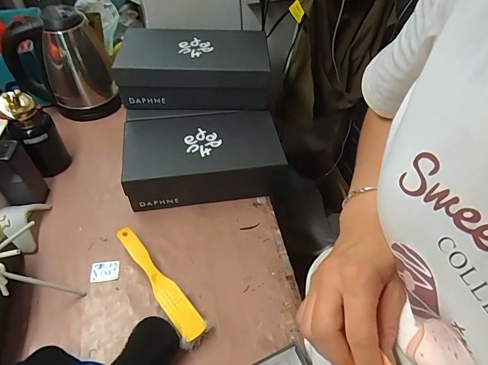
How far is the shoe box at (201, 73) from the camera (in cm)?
72.8
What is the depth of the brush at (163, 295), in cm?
56.1
